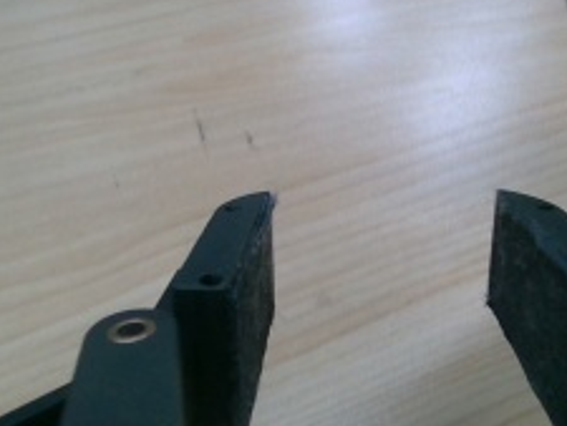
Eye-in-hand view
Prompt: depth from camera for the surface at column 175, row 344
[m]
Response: Roughly 0.069 m from the viewpoint.

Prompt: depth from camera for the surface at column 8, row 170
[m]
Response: Roughly 0.263 m from the viewpoint.

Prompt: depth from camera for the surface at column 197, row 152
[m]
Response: Roughly 0.258 m from the viewpoint.

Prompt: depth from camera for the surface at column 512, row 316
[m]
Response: Roughly 0.096 m from the viewpoint.

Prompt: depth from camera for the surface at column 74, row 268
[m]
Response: Roughly 0.214 m from the viewpoint.

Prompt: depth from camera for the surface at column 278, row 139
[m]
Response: Roughly 0.259 m from the viewpoint.

